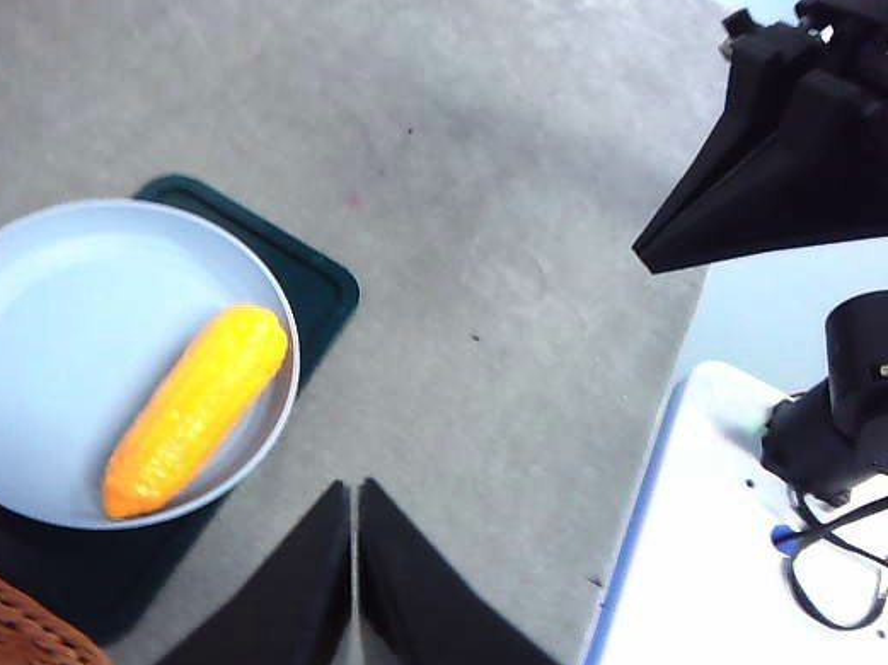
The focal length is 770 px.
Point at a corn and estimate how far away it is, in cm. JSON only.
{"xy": [227, 365], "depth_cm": 42.6}
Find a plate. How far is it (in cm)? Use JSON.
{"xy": [67, 312], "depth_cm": 46.9}
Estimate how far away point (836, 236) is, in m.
0.28
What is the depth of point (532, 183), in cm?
61.4
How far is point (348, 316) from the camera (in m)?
0.51
